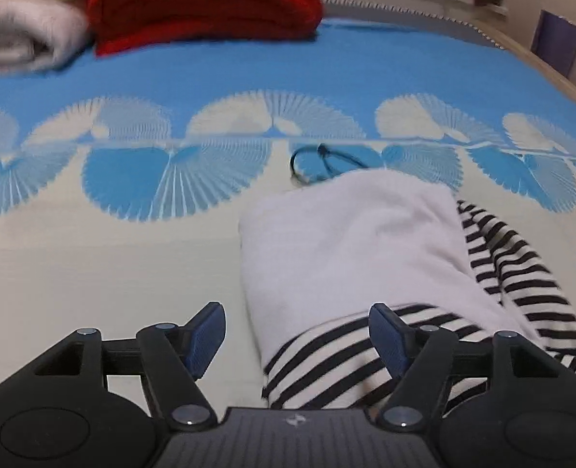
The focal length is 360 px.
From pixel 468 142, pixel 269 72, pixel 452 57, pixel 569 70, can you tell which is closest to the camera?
pixel 468 142

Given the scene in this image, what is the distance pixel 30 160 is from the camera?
0.450 meters

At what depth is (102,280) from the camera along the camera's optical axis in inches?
13.12

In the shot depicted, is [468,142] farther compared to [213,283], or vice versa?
[468,142]

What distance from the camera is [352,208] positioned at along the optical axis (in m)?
0.311

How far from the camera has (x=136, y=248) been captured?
364 mm

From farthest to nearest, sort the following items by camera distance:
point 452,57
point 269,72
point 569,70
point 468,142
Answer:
point 569,70 > point 452,57 > point 269,72 > point 468,142

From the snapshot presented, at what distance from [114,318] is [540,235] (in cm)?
53.7

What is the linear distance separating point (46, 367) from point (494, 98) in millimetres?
911

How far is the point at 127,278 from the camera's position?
0.339 m

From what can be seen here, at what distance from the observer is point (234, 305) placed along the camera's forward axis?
0.330m

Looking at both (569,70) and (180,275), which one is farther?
(569,70)

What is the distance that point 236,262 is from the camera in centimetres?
36.3

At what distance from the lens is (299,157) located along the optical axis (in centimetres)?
48.8

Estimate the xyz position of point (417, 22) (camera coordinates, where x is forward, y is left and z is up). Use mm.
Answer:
(1079, -464, 763)

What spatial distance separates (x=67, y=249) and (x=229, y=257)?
0.624ft

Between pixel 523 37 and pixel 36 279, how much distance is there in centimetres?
176.2

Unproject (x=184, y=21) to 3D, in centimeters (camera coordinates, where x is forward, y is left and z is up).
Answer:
(71.7, 24.9, 49.5)

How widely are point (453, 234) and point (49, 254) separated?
0.425 metres

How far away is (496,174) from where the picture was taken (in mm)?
505

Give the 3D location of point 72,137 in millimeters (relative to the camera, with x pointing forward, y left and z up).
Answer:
(490, 349, 151)

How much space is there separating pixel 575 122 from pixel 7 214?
1221 mm
